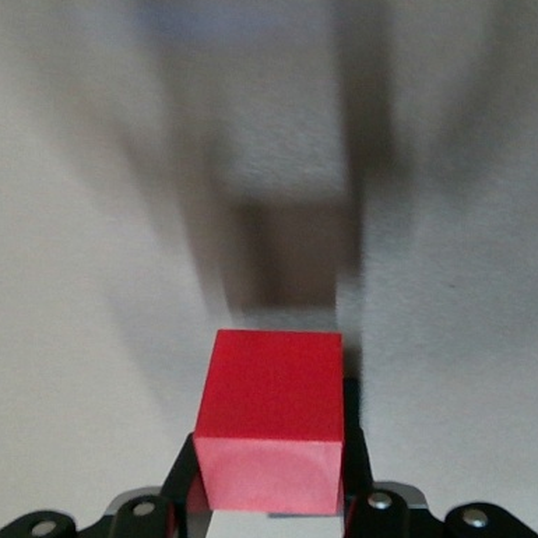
(1) Please work out how wide the red cube @ x=273, y=418 is. Answer in a sentence.
Solution: It's about 1.4 inches across.
(2) How far away does the red cube @ x=273, y=418 sit from the point where this was shot? Answer in a sentence.
Solution: The depth is 5.1 inches.
